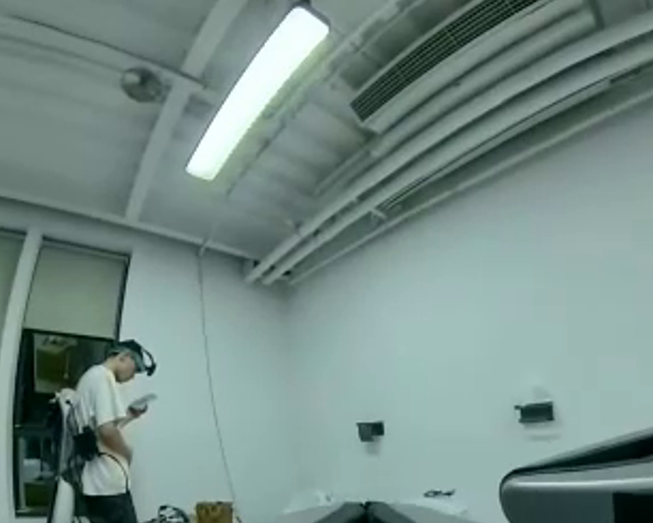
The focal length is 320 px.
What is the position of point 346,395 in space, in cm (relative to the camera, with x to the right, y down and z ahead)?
(15.1, 106.5, 242.1)

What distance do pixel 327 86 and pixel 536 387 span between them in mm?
2104

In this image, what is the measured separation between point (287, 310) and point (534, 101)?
2.802 metres

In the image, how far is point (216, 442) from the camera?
239.1 cm

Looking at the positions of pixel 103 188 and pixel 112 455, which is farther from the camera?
pixel 103 188

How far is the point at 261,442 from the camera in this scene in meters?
2.612

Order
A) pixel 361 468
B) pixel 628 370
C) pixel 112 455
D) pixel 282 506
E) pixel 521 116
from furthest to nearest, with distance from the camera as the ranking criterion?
1. pixel 282 506
2. pixel 361 468
3. pixel 521 116
4. pixel 112 455
5. pixel 628 370

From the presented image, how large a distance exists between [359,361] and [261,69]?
2.008 meters

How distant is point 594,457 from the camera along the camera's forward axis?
10.2 cm

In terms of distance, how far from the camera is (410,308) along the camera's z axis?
220.3 centimetres

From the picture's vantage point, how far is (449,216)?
219.4 cm

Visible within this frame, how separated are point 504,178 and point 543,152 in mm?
289

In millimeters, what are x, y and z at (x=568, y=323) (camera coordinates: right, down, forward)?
(1243, 261, 1386)

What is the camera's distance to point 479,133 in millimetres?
1779

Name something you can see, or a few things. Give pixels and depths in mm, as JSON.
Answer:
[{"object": "person", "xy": [112, 442], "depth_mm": 1324}]

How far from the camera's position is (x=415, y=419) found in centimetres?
189.3

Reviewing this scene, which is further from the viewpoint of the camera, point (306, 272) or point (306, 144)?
point (306, 272)

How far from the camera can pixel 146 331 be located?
250.0cm
